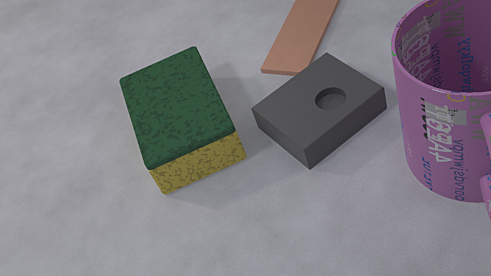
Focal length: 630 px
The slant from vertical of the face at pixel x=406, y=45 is 0 degrees.
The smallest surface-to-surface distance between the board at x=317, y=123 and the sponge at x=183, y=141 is 1.5 centimetres.
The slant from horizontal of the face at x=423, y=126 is 90 degrees.
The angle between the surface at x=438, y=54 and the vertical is 0 degrees.
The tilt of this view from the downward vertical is 44 degrees.
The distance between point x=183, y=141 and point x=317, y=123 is 8.1 centimetres.
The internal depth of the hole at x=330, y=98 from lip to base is 0.6 centimetres.
